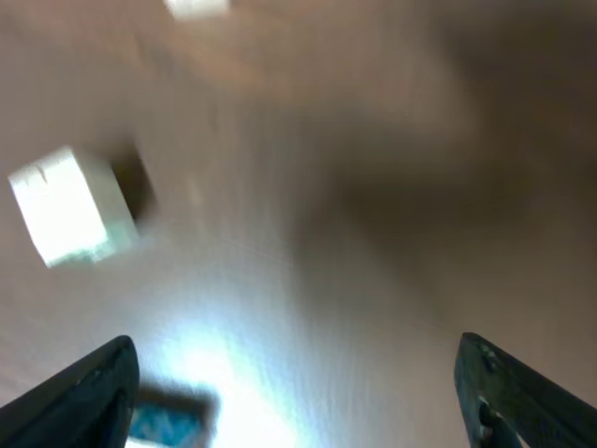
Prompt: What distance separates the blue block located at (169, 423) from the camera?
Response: 175mm

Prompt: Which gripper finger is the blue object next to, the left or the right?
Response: The left one

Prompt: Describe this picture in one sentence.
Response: A blurry close-up looks down on a shiny brown surface with a few small blocks on it, bright glare near the bottom, and two dark gripper fingers at the lower corners.

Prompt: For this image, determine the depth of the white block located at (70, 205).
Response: 156mm

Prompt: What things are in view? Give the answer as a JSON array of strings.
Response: ["whitish block", "small white object at the top edge", "blue block-like object", "brown surface", "left gripper finger", "right gripper finger"]

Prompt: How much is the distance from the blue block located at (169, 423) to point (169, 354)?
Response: 29mm

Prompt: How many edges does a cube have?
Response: 12 edges

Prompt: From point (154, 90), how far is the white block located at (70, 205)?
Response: 69mm

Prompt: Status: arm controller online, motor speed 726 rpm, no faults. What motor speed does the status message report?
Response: 726 rpm

